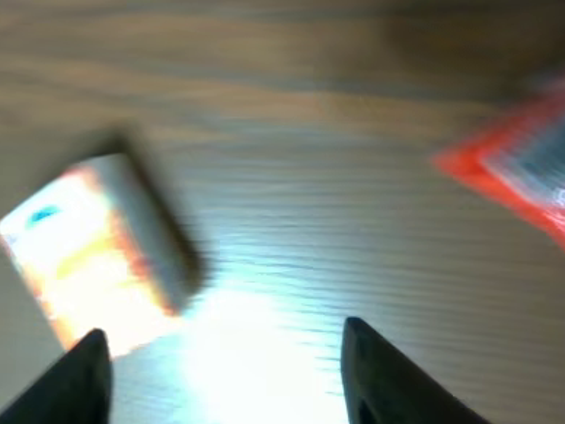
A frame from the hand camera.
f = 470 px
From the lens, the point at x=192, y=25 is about 18 cm away.
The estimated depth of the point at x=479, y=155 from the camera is 16 cm.
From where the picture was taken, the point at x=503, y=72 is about 17 cm away.
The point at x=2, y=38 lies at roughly 19 cm from the camera.
